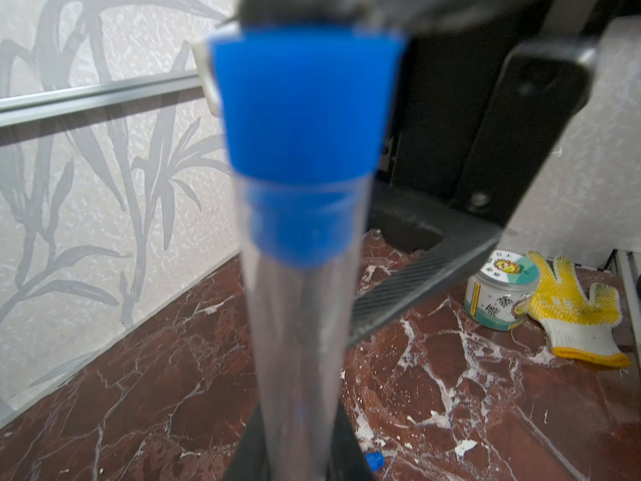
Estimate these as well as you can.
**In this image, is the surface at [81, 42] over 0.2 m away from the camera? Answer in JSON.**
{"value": true}

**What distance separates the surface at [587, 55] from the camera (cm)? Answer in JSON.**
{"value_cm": 7.1}

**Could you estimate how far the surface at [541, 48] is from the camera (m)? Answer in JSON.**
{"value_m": 0.074}

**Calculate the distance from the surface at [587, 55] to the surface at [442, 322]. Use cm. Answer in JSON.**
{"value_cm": 44.8}

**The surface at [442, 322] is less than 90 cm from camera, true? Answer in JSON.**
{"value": true}

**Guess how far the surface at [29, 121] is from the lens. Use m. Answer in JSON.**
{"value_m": 0.369}

